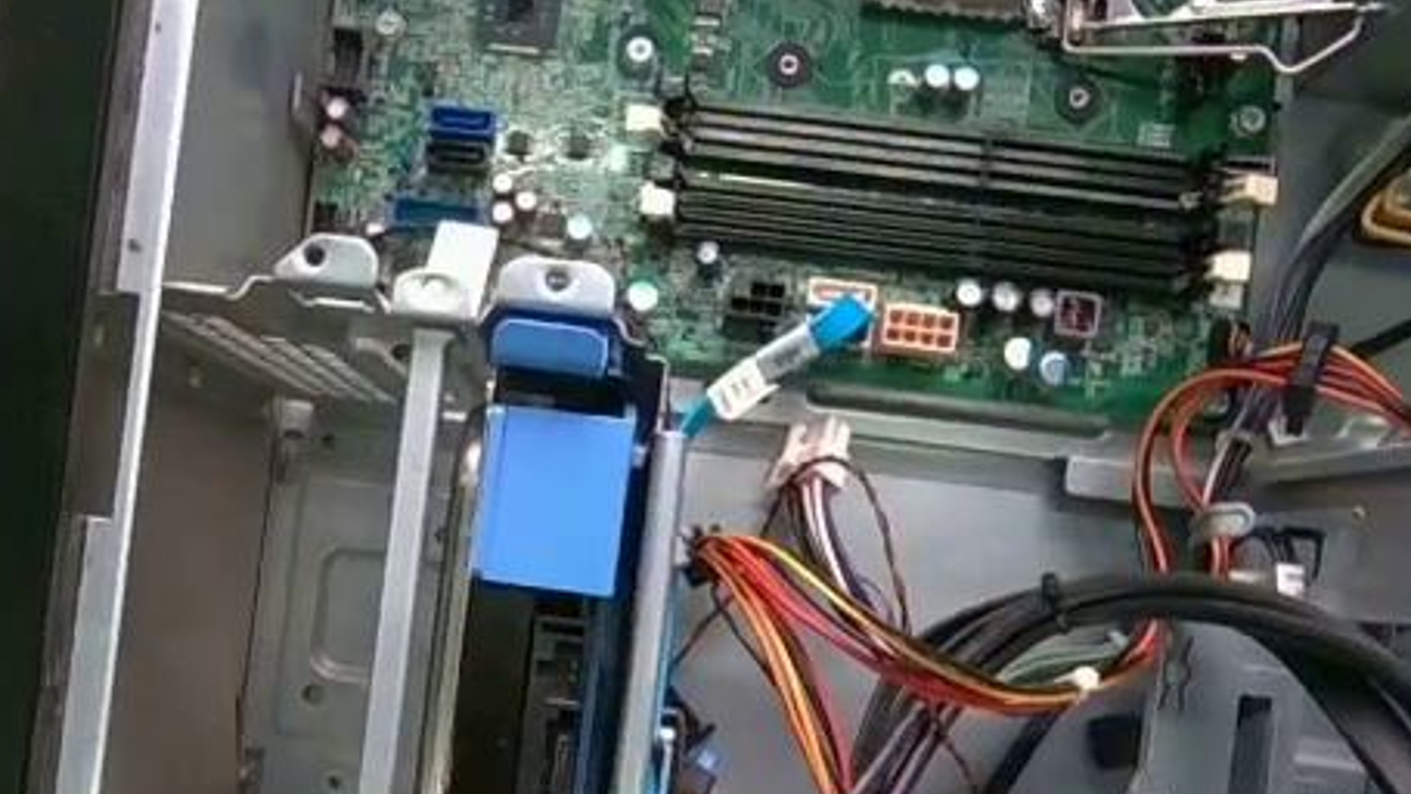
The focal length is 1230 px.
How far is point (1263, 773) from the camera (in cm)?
27.0
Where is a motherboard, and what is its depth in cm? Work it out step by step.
Pixel: (714, 41)
Endpoints: (331, 66), (1276, 113)
Span in pixels = √((1276 − 331)² + (113 − 66)²) = 946 px
Actual span ≈ 24.3 cm
Distance from the camera = focal length × actual span / span in pixels = 1230 × 24.3 / 946 = 31.6 cm
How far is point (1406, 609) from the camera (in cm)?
23.8
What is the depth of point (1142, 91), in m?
0.313
